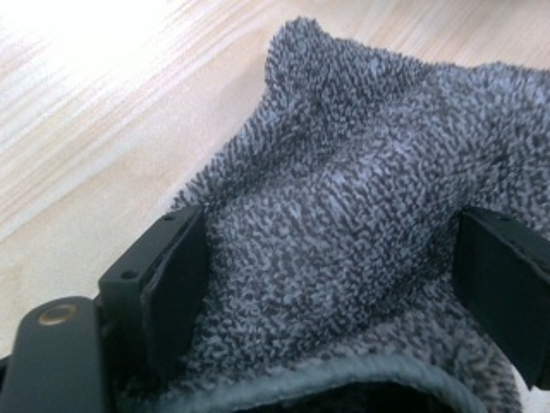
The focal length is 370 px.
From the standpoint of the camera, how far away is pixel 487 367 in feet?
0.268

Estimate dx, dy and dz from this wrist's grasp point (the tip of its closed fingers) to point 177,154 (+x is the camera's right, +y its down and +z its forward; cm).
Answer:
(-5.0, -2.6, 2.3)

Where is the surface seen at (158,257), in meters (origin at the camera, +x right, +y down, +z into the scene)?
(-0.022, 0.009, 0.071)

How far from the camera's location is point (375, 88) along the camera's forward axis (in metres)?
0.099

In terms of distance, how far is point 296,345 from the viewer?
0.269 ft

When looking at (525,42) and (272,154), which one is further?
(525,42)

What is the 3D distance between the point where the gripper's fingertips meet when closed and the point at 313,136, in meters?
0.029

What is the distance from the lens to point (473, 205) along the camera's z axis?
0.283ft

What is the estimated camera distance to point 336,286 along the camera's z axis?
8.2 cm

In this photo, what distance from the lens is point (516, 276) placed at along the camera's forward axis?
69 millimetres

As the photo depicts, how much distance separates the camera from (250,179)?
3.95 inches

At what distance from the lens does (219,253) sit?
9.2 centimetres

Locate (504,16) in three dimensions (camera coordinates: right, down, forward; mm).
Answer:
(100, -83, 157)

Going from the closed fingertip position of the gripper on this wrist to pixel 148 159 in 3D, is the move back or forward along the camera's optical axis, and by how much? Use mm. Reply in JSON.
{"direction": "forward", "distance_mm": 23}

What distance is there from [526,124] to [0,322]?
0.503 feet

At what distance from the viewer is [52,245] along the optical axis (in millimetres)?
125

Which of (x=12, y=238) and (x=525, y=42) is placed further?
(x=525, y=42)

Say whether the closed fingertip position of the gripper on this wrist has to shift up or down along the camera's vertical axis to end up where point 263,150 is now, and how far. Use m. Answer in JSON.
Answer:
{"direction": "up", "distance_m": 0.022}

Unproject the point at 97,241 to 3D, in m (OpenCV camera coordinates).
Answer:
(-0.058, 0.012, 0.125)

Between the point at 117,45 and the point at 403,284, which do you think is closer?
the point at 403,284

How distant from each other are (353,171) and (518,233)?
37 millimetres

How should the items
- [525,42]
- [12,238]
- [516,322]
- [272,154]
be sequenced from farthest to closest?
[525,42] > [12,238] > [272,154] > [516,322]

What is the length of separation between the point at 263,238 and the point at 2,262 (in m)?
0.092

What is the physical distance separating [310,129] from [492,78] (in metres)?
0.046

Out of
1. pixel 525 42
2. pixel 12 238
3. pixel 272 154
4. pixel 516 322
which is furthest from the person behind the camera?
pixel 525 42

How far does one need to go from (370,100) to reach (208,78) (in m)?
0.074
